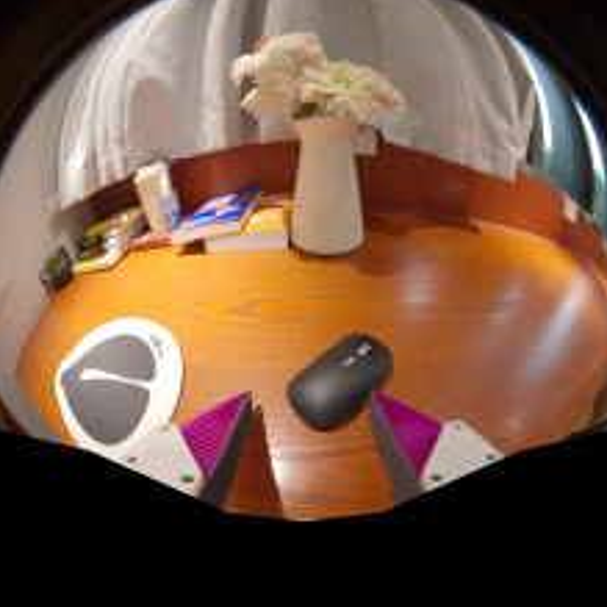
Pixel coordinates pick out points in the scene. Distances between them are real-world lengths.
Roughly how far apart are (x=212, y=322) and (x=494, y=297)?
1.373 ft

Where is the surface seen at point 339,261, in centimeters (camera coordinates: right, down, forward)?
(5.6, -6.5, 37.3)

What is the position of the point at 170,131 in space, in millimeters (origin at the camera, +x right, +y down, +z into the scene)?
(-290, -371, 359)

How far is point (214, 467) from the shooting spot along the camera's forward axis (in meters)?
0.076

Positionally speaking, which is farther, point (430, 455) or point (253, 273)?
point (253, 273)

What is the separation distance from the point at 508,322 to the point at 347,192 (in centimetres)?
31.4

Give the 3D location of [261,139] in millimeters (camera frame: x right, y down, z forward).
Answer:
(-78, -305, 374)

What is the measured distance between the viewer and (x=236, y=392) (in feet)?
0.704

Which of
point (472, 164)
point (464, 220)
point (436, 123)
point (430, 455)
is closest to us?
point (430, 455)

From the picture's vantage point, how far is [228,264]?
0.385 m

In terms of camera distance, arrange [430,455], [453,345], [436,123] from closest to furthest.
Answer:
[430,455] < [453,345] < [436,123]

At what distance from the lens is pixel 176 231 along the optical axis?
39.9cm

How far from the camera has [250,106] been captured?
24.5cm

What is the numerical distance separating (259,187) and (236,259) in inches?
9.59

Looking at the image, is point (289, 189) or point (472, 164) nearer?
point (472, 164)

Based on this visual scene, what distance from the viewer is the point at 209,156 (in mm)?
474

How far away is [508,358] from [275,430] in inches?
11.08

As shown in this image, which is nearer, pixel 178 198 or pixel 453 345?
pixel 453 345

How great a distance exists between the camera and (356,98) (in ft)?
0.616

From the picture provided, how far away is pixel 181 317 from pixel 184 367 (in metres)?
0.085

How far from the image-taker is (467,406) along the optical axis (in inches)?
7.13

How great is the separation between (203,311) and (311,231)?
7.93 inches

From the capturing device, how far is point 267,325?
0.279 m
